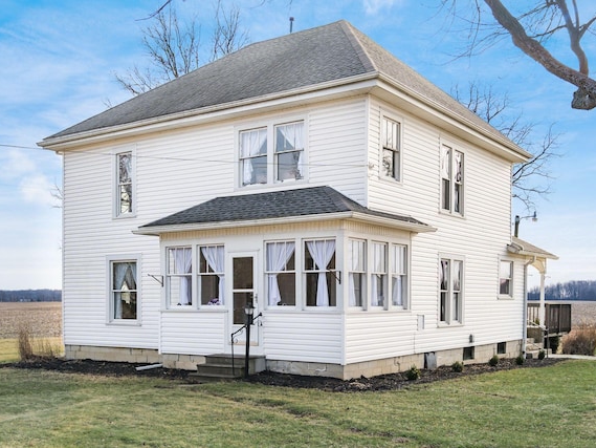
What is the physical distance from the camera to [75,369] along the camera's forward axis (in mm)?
16380

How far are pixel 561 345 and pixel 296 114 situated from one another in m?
16.7

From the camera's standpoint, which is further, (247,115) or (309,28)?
(309,28)

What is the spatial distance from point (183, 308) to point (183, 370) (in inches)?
54.3

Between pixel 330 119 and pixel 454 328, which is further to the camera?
pixel 454 328

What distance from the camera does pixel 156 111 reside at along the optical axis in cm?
1748

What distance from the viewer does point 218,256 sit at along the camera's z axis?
49.1 feet

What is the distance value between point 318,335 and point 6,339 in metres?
20.6

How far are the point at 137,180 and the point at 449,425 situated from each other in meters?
11.2

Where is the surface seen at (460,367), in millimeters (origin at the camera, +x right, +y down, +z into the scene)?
(3817, 3374, 15939)

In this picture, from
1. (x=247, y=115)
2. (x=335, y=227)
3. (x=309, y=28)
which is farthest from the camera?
(x=309, y=28)

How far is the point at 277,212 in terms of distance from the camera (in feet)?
45.2

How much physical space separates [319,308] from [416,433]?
4912 millimetres

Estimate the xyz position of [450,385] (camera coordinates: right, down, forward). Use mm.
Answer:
(2998, 3163, 13293)

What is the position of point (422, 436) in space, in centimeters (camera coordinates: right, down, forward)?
(156, 267, 851)

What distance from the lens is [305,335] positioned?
1354 cm

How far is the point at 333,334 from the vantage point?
13.1m

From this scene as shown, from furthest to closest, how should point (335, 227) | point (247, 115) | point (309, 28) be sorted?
point (309, 28) > point (247, 115) > point (335, 227)

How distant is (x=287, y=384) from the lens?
506 inches

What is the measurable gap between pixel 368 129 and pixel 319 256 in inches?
109

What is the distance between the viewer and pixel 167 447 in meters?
8.03

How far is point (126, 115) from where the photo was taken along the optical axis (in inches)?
725

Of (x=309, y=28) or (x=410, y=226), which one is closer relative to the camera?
(x=410, y=226)
